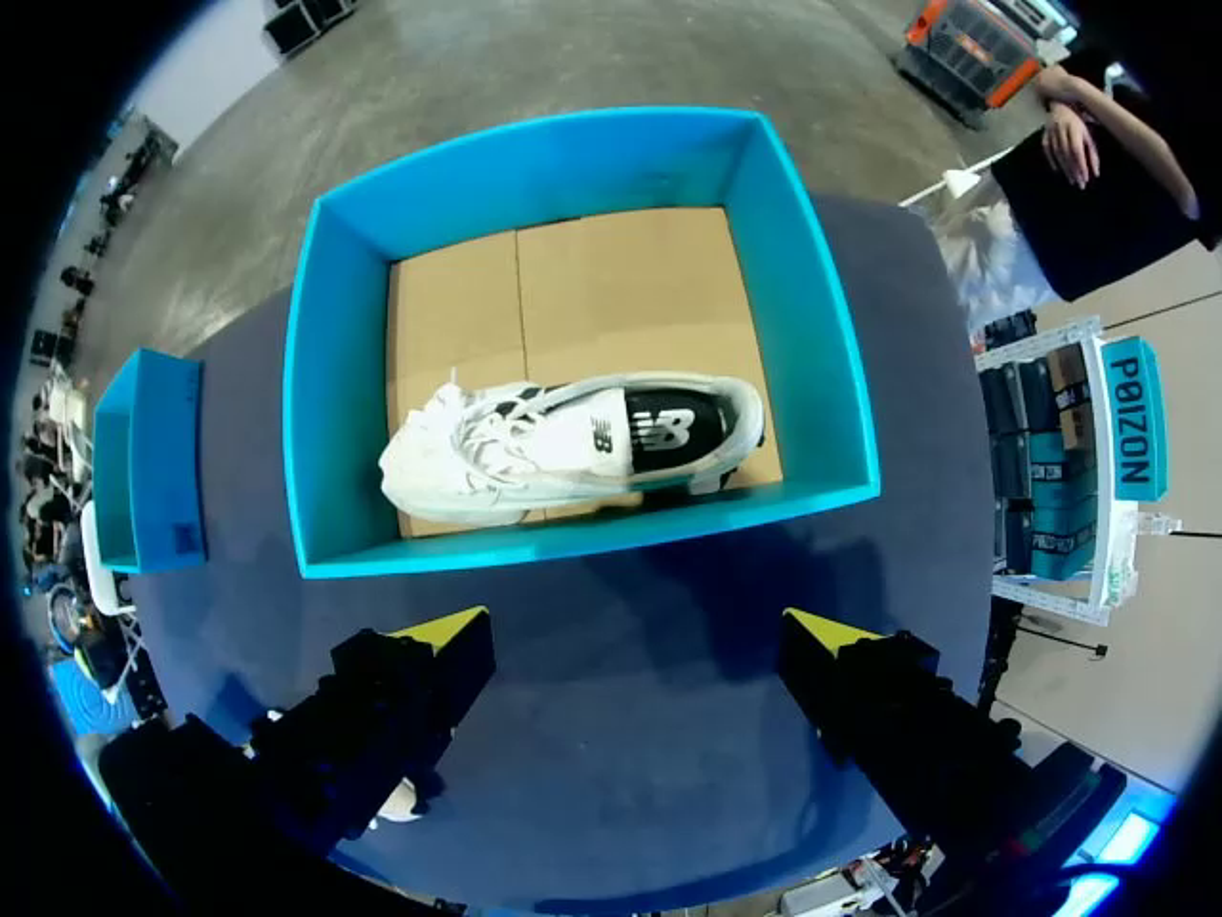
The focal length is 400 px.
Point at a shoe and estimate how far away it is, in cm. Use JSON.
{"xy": [499, 453], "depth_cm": 24.6}
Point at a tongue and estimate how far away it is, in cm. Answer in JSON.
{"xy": [583, 434], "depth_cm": 23.9}
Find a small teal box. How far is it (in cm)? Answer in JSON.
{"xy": [516, 176], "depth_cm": 25.8}
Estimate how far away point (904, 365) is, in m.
0.36
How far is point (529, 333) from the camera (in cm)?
33.6
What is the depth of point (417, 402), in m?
0.33
